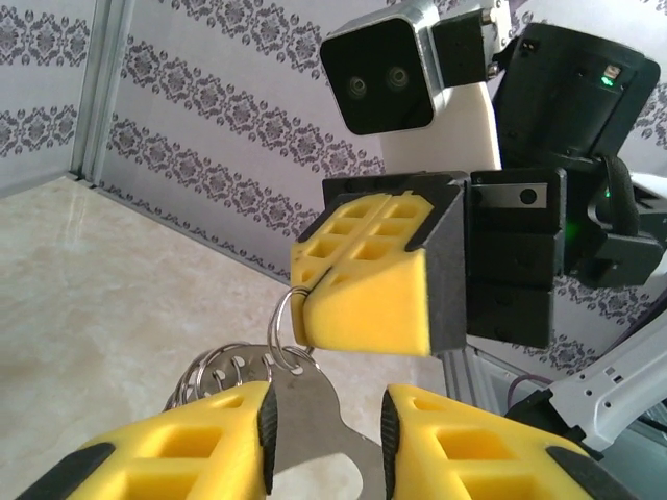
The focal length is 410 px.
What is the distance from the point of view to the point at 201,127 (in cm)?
69.8

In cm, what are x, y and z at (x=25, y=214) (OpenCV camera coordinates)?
(-41.6, -5.4, 56.0)

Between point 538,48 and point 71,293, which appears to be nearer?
point 538,48

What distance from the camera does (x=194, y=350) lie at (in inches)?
19.26

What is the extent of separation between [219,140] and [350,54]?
0.59 meters

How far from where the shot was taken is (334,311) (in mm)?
117

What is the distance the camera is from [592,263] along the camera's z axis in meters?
0.23

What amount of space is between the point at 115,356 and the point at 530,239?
1.415 ft

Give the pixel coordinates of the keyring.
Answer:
(314, 432)

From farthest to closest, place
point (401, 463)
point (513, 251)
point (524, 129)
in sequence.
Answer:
point (524, 129) → point (513, 251) → point (401, 463)

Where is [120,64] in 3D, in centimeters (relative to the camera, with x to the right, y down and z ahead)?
(-34.1, -31.4, 67.2)

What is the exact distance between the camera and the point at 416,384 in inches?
24.11

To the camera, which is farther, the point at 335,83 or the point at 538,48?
the point at 538,48

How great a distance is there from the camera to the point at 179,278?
587mm

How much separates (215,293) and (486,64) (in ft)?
1.68

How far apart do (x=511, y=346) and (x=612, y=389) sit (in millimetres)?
361

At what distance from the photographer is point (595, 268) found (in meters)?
0.23

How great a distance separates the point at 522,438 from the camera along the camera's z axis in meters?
0.07
